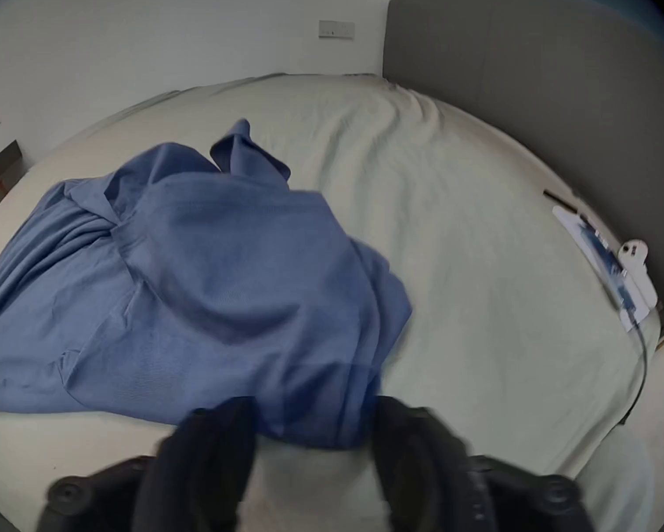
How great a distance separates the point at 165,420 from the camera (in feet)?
0.427

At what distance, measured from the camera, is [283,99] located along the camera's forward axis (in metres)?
0.533

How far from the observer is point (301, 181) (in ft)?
0.803

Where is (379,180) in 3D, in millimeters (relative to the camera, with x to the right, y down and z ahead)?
(51, -92, 256)

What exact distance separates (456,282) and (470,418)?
0.316 feet

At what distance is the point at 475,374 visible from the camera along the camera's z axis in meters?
0.124

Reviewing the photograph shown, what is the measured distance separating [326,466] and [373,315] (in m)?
0.111

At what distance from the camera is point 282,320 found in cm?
16.5

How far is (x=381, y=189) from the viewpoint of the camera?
244mm

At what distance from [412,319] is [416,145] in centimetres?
29.7

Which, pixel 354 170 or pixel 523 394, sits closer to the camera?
pixel 523 394

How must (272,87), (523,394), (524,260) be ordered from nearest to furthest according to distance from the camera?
1. (523,394)
2. (524,260)
3. (272,87)

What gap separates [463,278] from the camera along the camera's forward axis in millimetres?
173

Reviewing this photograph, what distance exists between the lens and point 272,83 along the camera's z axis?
2.493 feet

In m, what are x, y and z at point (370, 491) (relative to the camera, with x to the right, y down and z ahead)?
(0.020, 0.105, 0.084)

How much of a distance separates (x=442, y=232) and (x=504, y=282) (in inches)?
2.71

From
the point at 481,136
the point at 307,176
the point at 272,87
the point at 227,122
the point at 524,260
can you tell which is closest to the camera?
the point at 524,260

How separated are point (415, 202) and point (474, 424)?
197 mm

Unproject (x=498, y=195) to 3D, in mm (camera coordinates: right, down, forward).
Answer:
(213, -94, 270)

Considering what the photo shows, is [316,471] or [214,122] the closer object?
[316,471]

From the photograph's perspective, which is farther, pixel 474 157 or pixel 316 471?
pixel 474 157

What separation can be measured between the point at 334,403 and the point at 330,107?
551mm

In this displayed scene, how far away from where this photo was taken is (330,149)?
305 mm
